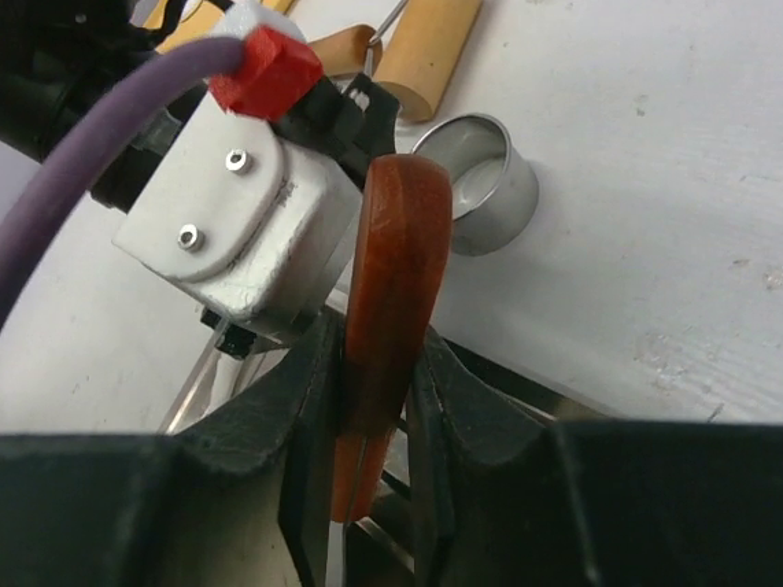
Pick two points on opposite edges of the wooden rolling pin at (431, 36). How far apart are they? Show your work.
Physical size ≈ 3.9 cm
Edges: (399, 22), (461, 49)
Size in the image = √((461 − 399)² + (49 − 22)²) = 68 px
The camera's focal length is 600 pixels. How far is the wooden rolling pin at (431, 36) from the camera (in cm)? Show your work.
Depth = focal length × physical size ÷ size in the image = 600 × 3.9 ÷ 68 = 34.4 cm
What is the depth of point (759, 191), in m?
0.219
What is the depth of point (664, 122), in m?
0.256
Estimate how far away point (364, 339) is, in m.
0.113
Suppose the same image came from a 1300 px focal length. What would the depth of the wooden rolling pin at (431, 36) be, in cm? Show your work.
Depth = focal length × physical size ÷ size in the image = 1300 × 3.9 ÷ 68 = 74.6 cm
